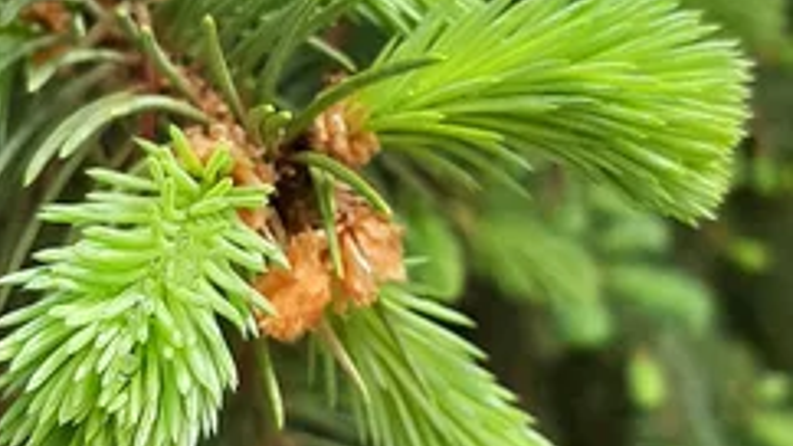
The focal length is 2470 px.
Next, the distance between the green conifer sprig near (571, 90) and the spruce branch near (129, 323).
(A) 6.1 centimetres (B) 3.8 centimetres (C) 1.5 centimetres (D) 2.4 centimetres
(A)
Estimate depth: the green conifer sprig near (571, 90).
(A) 18.4 centimetres (B) 28.6 centimetres (C) 11.8 centimetres (D) 44.5 centimetres
(B)
Please tell me the depth of the spruce branch near (129, 323) as seen from the camera.
(A) 4.2 centimetres (B) 14.2 centimetres (C) 7.7 centimetres (D) 26.1 centimetres
(D)
